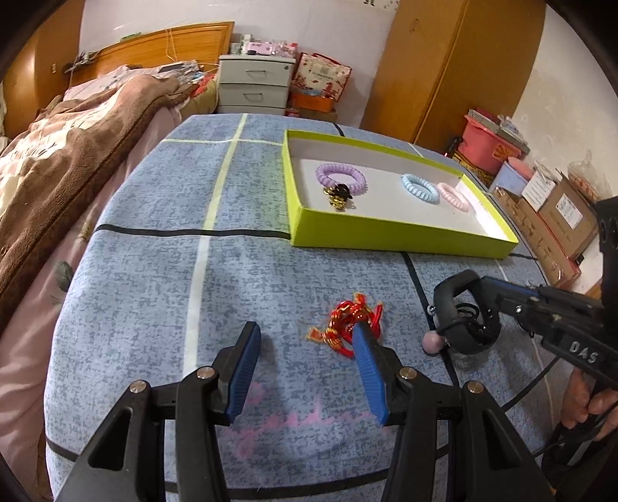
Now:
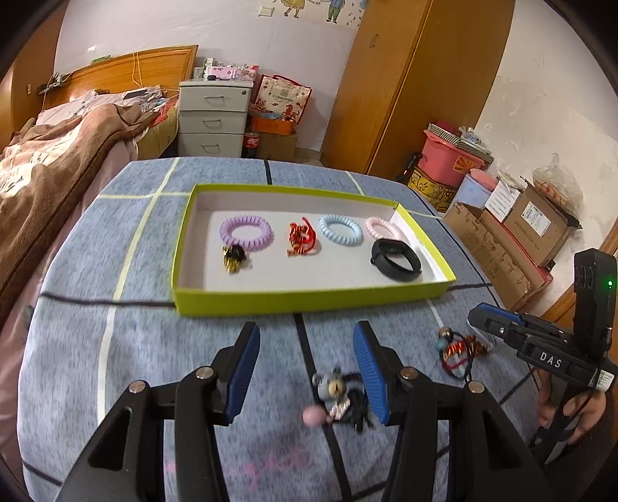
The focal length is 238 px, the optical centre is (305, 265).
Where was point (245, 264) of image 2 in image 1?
[349, 205]
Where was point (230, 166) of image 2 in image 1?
[303, 124]
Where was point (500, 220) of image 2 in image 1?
[536, 209]
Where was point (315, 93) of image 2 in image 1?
[355, 73]
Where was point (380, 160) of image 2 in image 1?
[422, 141]
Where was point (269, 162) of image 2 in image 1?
[339, 126]
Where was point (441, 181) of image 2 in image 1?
[480, 166]
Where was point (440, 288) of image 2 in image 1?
[506, 249]
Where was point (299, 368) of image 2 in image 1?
[415, 301]
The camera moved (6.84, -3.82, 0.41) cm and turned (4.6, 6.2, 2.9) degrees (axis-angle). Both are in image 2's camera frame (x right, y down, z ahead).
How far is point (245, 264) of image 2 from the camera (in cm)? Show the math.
In image 1: (349, 205)
Lens distortion: small
With the camera's turn undone = (349, 205) rotated by (-4.6, -6.2, -2.9) degrees = (320, 224)
Parallax in x = 320 − 245 = 75 px
Pixels from centre = 320 − 305 = 15 px
Depth = (focal length × move right − pixels from centre × move ahead) / parallax = (238 × 6.84 − 15 × 0.41) / 75 = (1627.92 − 6.15) / 75 = 1621.77 / 75 = 21.6 cm
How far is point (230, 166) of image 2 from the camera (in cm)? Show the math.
In image 1: (303, 124)
Lens distortion: too large to triangulate
Estimated depth ≈ 33.9 cm
